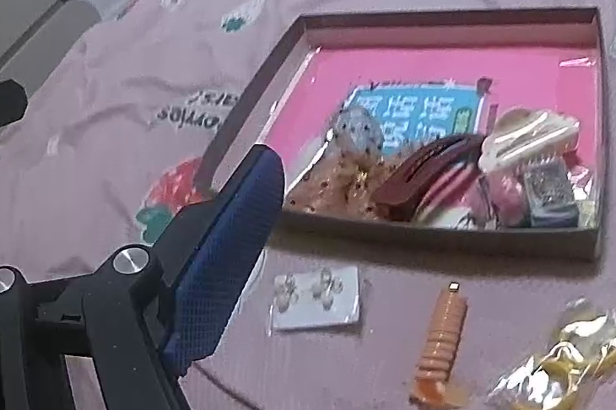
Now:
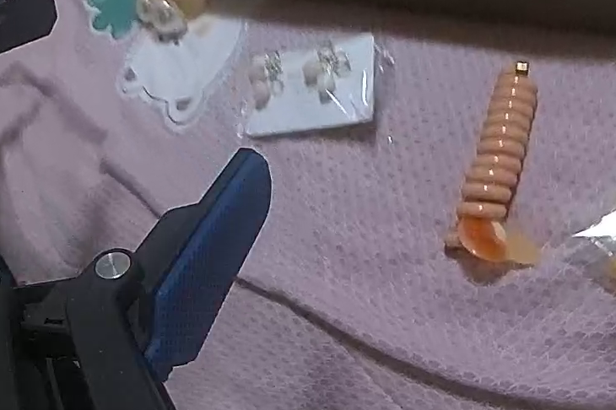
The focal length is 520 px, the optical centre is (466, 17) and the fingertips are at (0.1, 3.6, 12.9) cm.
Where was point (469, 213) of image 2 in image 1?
[421, 377]
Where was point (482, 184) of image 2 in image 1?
[429, 359]
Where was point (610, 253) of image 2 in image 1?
[512, 399]
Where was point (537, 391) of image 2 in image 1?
out of view
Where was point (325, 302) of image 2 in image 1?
out of view
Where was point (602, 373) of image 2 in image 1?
out of view
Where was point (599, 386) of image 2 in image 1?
out of view
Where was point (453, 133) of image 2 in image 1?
[412, 330]
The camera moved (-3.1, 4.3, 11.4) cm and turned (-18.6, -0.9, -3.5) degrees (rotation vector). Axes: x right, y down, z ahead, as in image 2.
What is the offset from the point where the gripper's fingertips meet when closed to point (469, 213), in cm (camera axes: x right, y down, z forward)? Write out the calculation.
In image 1: (421, 377)
Lens distortion: too large to triangulate
Depth by eye: about 17.4 cm
Right of the camera: about 0.1 cm
Down from the camera: about 6.9 cm
From the fingertips = (right, down, depth) - fingertips = (0.1, 6.9, 17.4) - (0.1, 3.6, 12.9) = (0.0, 3.3, 4.5) cm
Would closing now pinch that exact spot? no
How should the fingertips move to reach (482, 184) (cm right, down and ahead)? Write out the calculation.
In image 1: (429, 359)
Lens distortion: too large to triangulate
Depth by eye: about 17.9 cm
Right of the camera: about 0.6 cm
Down from the camera: about 6.0 cm
From the fingertips = (right, down, depth) - fingertips = (0.6, 6.0, 17.9) - (0.1, 3.6, 12.9) = (0.5, 2.4, 5.0) cm
Would closing now pinch that exact spot? no
